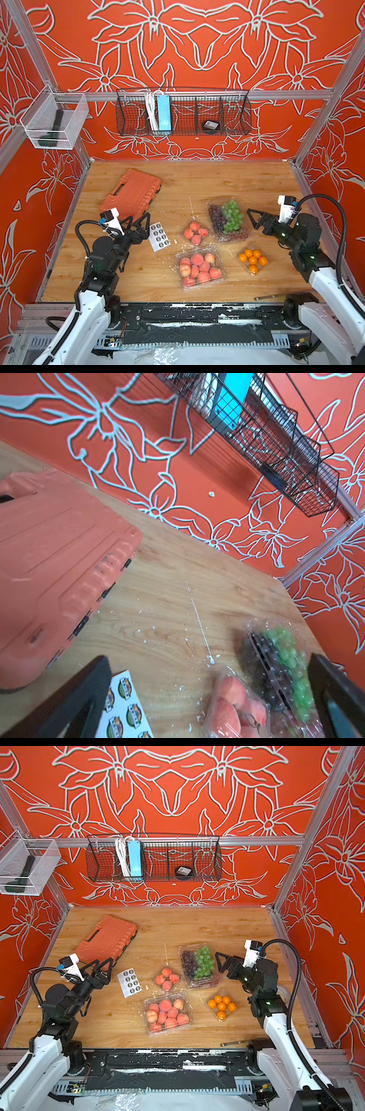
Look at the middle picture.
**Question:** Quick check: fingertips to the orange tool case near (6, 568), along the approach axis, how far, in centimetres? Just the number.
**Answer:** 10.6

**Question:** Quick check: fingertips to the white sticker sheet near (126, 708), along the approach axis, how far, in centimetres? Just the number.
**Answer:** 7.0

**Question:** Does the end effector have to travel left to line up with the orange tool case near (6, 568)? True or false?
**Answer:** true

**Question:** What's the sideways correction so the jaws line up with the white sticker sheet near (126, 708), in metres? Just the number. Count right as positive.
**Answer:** -0.092

